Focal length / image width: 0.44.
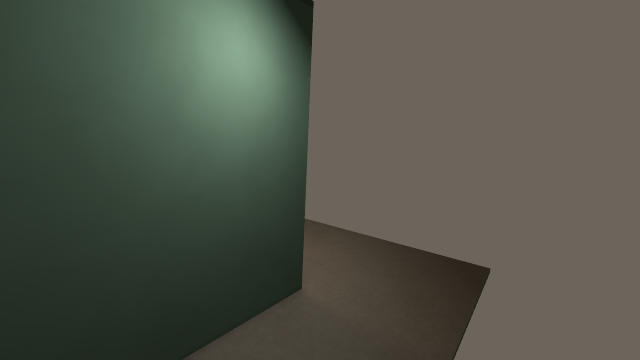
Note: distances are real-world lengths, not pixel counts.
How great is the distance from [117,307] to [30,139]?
0.83 metres

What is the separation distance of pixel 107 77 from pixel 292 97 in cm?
117.5

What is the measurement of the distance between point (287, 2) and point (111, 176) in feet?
5.15

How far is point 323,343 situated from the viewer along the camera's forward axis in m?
1.92

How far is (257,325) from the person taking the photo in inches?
81.28

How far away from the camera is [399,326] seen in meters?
2.13

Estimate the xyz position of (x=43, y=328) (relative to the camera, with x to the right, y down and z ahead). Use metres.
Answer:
(-1.131, 0.607, 1.198)

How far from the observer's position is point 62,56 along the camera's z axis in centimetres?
113.7

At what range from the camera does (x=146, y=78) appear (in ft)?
4.53

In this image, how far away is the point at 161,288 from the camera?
1.57 m

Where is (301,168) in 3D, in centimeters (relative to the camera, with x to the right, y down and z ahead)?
(-15.0, -9.3, 236.9)

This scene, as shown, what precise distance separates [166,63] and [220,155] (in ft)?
1.81

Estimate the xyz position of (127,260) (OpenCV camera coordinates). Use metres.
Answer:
(-0.932, 0.390, 1.418)

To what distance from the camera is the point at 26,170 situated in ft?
3.60

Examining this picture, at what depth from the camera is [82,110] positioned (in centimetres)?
120.8

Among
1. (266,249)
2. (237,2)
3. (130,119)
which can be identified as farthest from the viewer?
(266,249)

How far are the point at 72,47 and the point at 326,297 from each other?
7.381ft

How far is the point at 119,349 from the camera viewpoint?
144.2 centimetres

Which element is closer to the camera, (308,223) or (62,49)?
(62,49)

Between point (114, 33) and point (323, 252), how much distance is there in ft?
9.07

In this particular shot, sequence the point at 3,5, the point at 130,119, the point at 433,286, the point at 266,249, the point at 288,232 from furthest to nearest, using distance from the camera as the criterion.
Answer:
the point at 433,286 > the point at 288,232 > the point at 266,249 > the point at 130,119 > the point at 3,5

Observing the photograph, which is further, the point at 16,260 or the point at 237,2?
the point at 237,2

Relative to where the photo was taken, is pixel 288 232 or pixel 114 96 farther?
pixel 288 232
